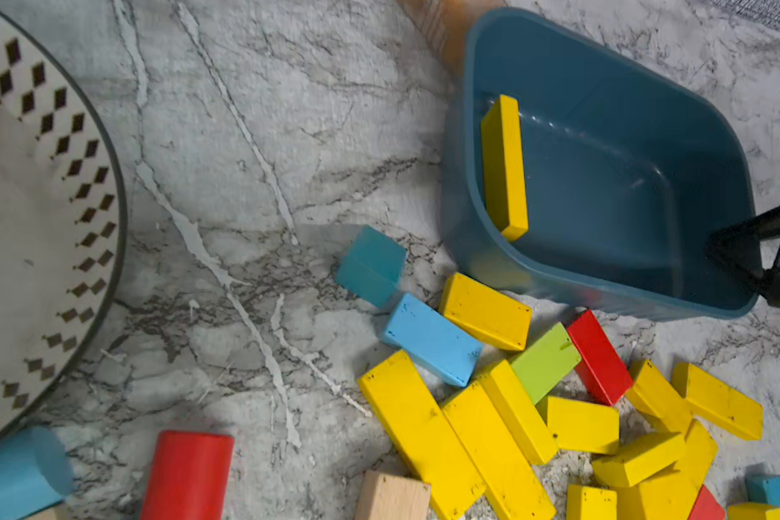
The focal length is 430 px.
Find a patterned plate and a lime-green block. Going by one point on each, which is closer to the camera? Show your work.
Patterned plate: at (95, 200), depth ≈ 17.6 cm
Lime-green block: at (544, 363), depth ≈ 27.1 cm
Compare the depths: 17.6 < 27.1
Answer: patterned plate
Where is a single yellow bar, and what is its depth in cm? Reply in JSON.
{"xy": [506, 165], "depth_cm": 26.5}
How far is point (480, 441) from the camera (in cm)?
24.0
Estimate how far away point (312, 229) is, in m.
0.241
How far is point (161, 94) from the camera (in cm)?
22.1
